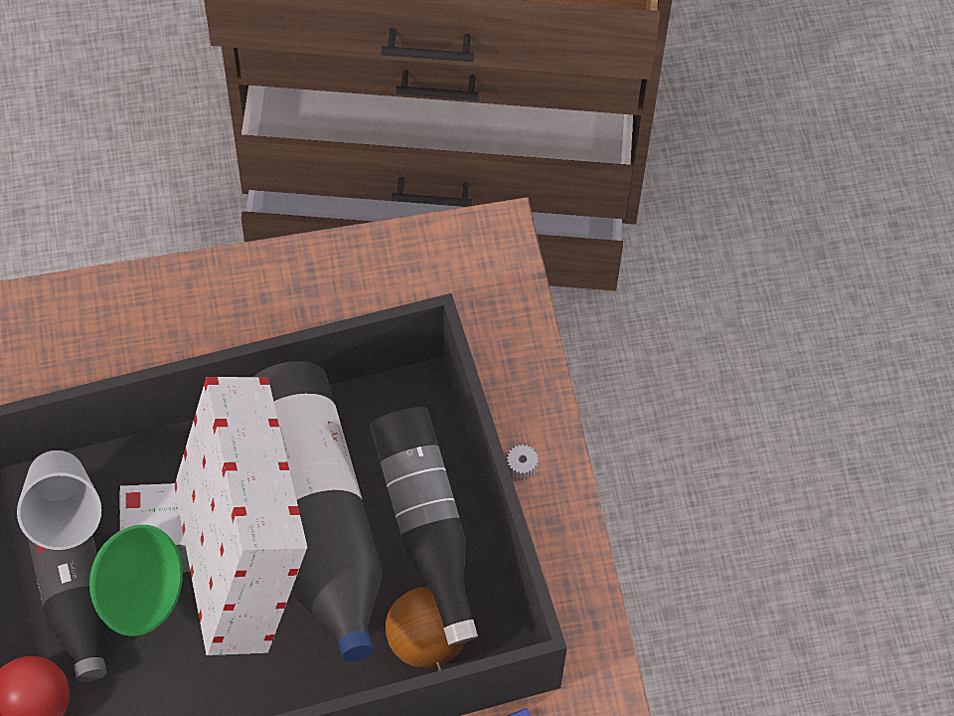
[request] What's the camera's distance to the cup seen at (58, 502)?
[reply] 2.30 m
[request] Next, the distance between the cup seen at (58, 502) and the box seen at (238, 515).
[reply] 0.30 m
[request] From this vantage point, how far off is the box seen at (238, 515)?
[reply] 2.09 m
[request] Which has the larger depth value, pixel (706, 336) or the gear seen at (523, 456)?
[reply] pixel (706, 336)
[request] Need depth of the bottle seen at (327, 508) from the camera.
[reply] 2.20 m
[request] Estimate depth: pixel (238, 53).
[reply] 3.01 m
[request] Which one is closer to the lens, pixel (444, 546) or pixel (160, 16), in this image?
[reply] pixel (444, 546)
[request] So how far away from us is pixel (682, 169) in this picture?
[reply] 3.39 m
